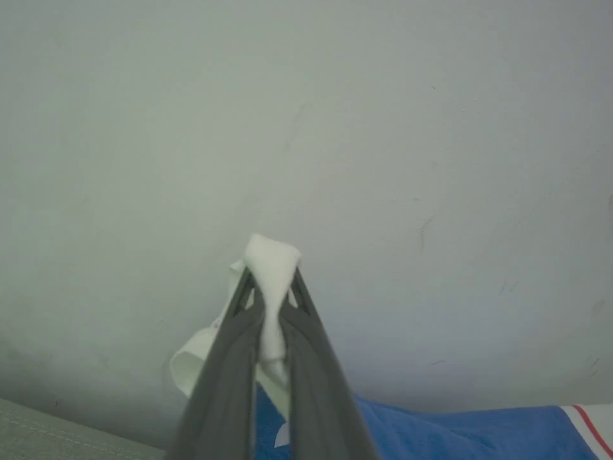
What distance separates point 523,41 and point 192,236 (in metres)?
0.241

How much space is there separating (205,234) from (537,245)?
246 millimetres

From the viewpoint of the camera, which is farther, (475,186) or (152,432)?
(152,432)

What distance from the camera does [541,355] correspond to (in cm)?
30.0

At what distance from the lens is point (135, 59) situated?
0.565ft

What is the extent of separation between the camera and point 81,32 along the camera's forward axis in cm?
16.4

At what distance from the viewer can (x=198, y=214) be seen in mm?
221

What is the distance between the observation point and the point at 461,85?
19.0cm

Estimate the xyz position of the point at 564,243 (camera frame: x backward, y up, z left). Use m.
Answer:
(-0.245, -0.010, -0.191)

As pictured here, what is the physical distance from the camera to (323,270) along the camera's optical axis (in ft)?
0.812

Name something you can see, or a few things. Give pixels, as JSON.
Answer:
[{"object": "bright blue T-shirt", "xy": [449, 434]}]

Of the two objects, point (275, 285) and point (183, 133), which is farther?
point (183, 133)

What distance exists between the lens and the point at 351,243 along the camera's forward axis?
237mm

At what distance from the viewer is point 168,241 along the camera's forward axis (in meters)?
0.230

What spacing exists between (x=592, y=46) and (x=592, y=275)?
6.77 inches

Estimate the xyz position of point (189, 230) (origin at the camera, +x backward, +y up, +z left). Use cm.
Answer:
(-22.7, -0.1, 8.6)

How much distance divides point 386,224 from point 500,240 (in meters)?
0.087

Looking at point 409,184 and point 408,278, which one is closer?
point 409,184
